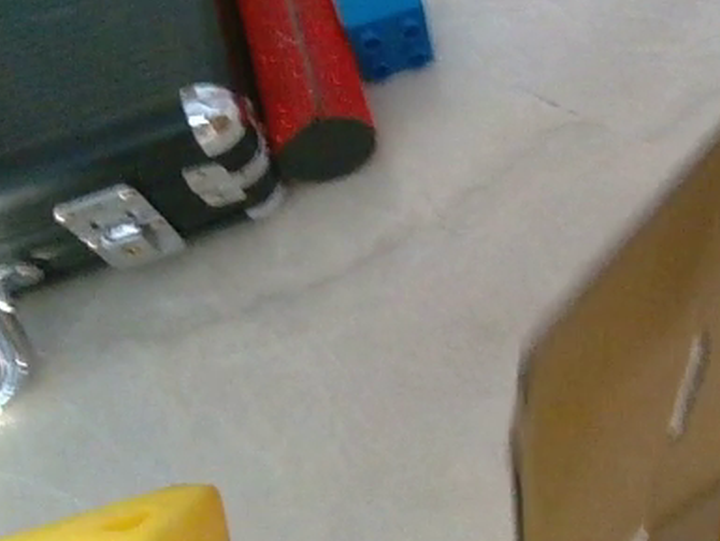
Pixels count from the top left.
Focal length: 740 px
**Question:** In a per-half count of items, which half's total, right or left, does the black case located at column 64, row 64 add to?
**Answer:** Left.

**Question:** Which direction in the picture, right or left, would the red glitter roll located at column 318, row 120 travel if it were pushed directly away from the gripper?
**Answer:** Left.

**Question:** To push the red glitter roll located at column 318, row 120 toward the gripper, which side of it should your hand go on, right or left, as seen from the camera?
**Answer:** Left.

